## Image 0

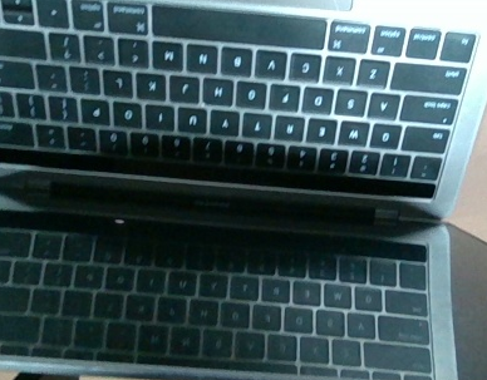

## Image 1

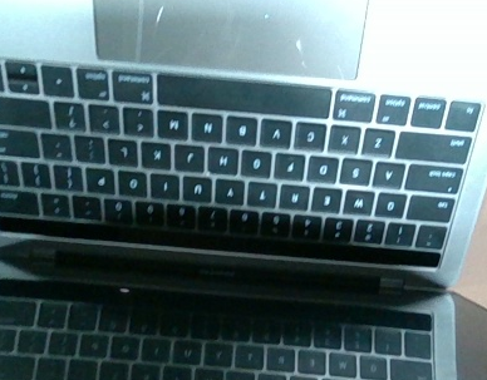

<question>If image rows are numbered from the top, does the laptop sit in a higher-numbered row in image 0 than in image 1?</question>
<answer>No</answer>
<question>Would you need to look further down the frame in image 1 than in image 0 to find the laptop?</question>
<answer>Yes</answer>
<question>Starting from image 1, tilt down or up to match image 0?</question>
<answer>Down</answer>
